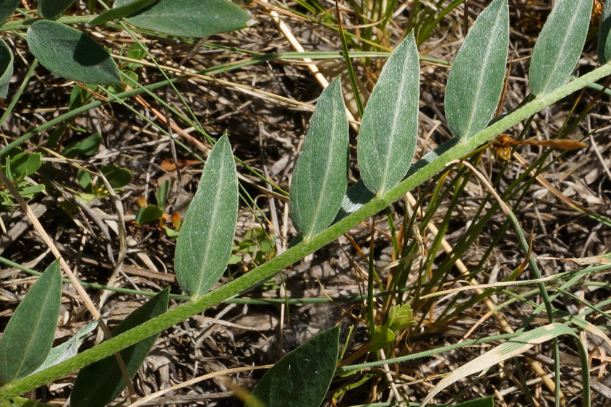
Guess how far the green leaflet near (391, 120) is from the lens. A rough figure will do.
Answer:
The camera is 15 centimeters from the green leaflet near (391, 120).
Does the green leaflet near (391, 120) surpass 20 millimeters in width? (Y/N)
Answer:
N
